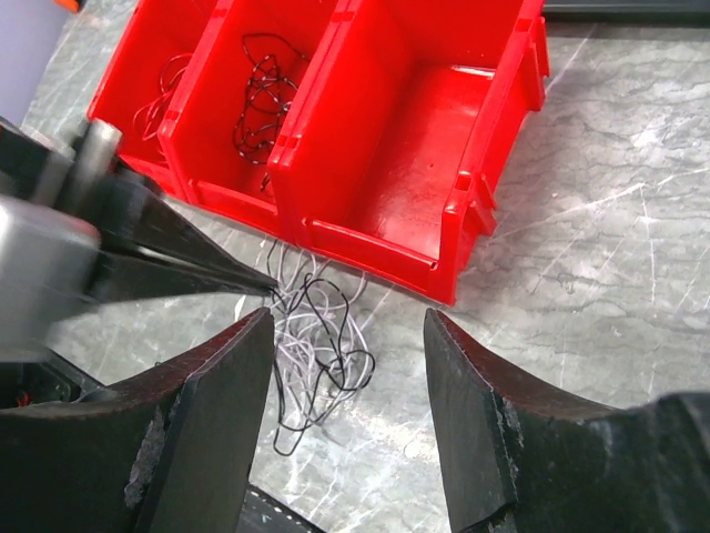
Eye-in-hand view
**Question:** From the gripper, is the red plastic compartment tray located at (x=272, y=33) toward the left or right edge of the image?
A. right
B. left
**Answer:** B.

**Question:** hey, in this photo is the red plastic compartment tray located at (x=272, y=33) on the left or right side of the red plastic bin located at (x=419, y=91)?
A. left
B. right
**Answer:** A.

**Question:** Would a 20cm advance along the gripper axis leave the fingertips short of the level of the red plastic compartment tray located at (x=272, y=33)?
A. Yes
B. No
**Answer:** A.

